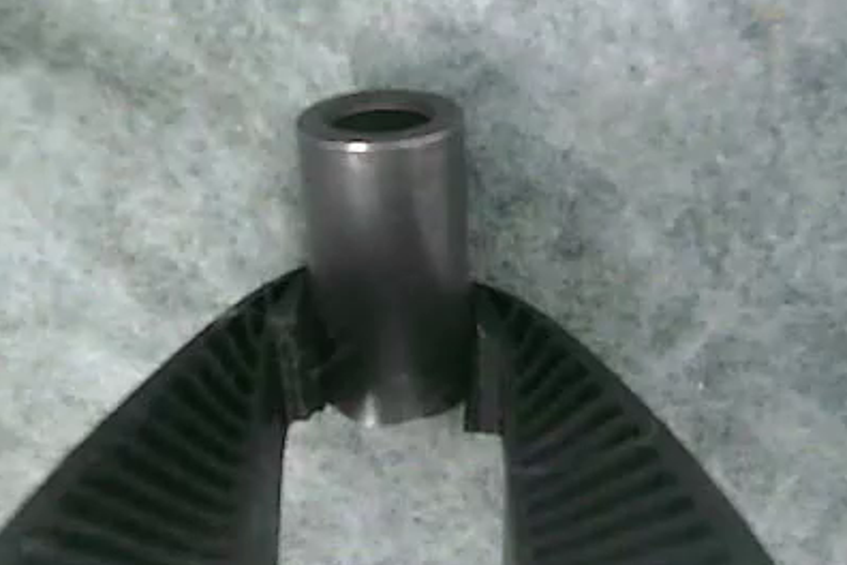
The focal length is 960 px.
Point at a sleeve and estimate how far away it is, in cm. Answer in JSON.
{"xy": [381, 217], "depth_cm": 10.2}
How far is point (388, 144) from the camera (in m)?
0.099
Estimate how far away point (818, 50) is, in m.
0.118
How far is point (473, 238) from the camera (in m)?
0.121
